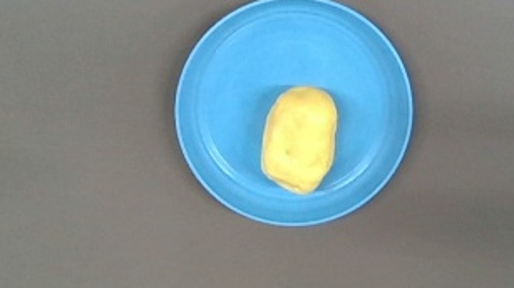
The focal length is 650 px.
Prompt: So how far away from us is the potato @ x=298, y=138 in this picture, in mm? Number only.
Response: 520

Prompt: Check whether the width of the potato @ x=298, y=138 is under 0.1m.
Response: Yes.

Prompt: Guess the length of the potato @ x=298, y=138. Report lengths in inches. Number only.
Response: 3.3

